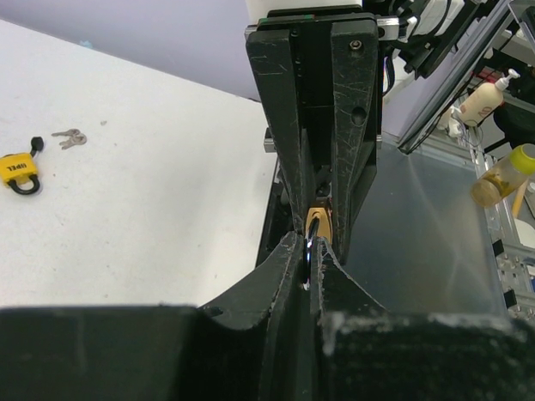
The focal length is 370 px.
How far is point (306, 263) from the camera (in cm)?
13.2
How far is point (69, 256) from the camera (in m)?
0.521
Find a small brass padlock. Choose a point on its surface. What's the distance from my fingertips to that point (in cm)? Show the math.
Where the fingertips would meet: at (307, 241), depth ≈ 14.9 cm
Small brass padlock: at (15, 168), depth ≈ 53.8 cm
Ahead = object depth − fingertip depth = 53.8 − 14.9 = 38.9 cm
Right of the fingertips ≈ -44.2 cm
Down from the fingertips ≈ -6.2 cm
Distance = √(ahead² + right² + down²) = √(38.9² + (-44.2)² + (-6.2)²) = 59.2 cm
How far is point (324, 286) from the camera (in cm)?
9.2
